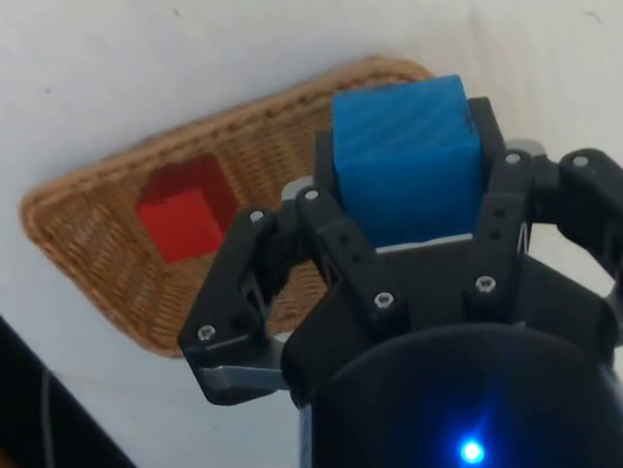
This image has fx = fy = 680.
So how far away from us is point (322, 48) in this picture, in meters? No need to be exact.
Estimated at 0.44 meters.
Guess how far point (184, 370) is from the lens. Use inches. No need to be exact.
26 inches or so.
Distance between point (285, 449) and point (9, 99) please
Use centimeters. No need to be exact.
I'd say 46 centimeters.
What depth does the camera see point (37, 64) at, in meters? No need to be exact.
I'd say 0.47 meters.
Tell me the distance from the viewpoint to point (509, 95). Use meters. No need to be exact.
Close to 0.46 meters.
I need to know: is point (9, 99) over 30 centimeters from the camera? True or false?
True.
